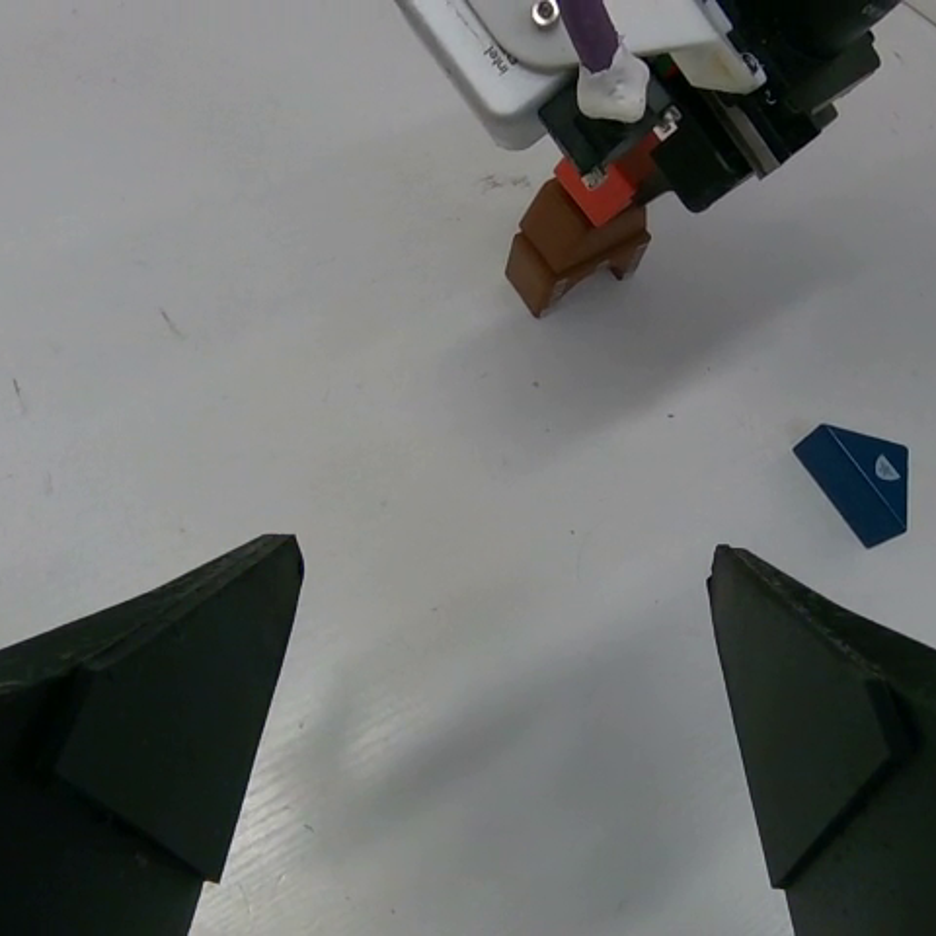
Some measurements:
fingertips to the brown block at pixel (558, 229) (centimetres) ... 21.2
